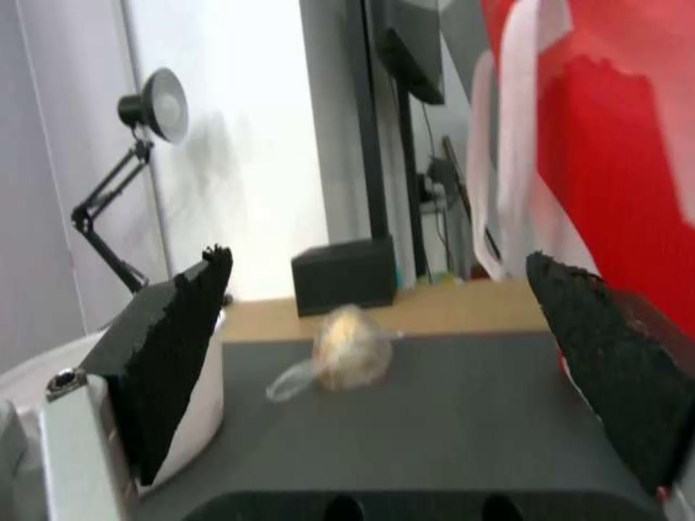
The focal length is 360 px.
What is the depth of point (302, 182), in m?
0.870
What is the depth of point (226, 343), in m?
0.692
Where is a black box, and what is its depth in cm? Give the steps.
Position in the image: (334, 276)
Opposite edges: (294, 283), (395, 269)
Span in the image = √((395 - 294)² + (283 - 269)²) = 102 px
True span ≈ 20.8 cm
Distance from the camera = focal length × true span / span in the image = 360 × 20.8 / 102 = 73.4 cm
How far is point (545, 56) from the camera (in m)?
0.182
